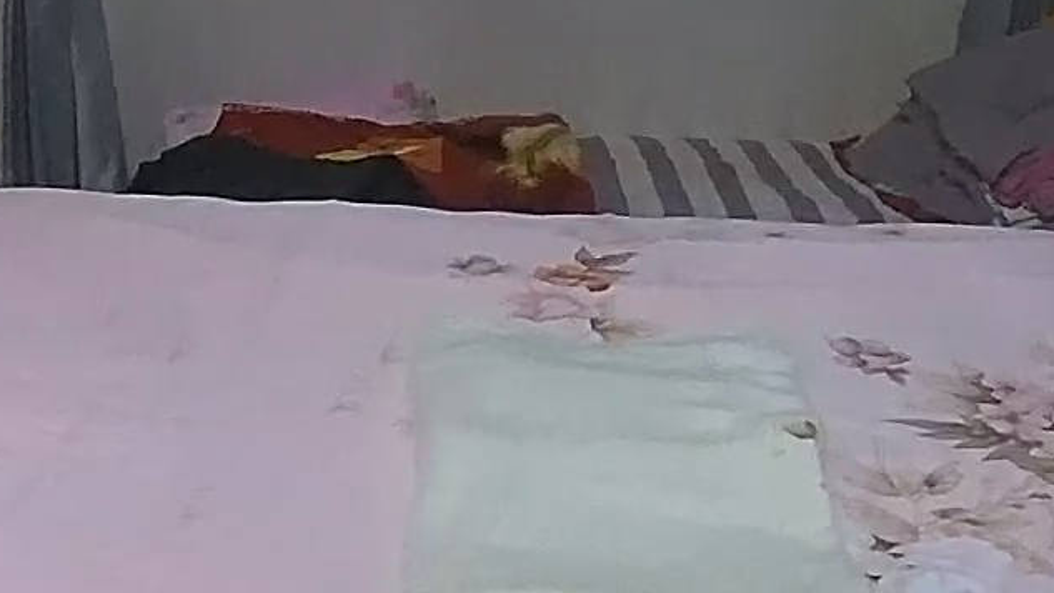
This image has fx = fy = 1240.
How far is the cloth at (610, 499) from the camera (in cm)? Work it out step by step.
Physical size ~ 13.2 cm
Endpoints: (418, 492), (833, 509)
Size in the image = sqrt((833 - 418)**2 + (509 - 492)**2) = 415 px
Distance from the camera = focal length * physical size / size in the image = 1240 * 13.2 / 415 = 39.4 cm
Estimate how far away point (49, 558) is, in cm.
36.1
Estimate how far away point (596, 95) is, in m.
2.143
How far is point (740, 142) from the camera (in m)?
2.179
